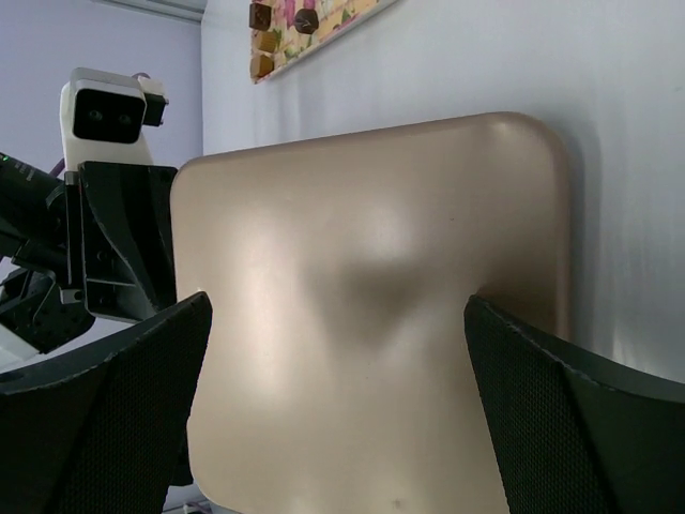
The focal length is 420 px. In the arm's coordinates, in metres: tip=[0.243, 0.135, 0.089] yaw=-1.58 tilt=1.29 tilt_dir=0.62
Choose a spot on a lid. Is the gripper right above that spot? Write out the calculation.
Lid: pixel (375, 321)
Spot straight below the gripper: (398, 304)
Gap right in the picture ~ -0.010 m
Gap up in the picture ~ -0.008 m
Picture right, in the arm's axes = (cos(yaw), sin(yaw)) = (cos(-1.58), sin(-1.58)) = (-0.009, -1.000)
Picture up, in the arm's axes = (-sin(yaw), cos(yaw)) = (1.000, -0.009)
Move = gap right * picture right + gap up * picture up = -0.010 * (-0.009, -1.000) + (-0.008) * (1.000, -0.009) = (-0.008, 0.010) m
New position = tip + move = (0.243, 0.135) + (-0.008, 0.010) = (0.235, 0.145) m
Distance to move = sqrt((-0.008)**2 + 0.010**2) = 0.013 m
Lined up (within 0.02 m)? 0.013 < 0.02, so yes
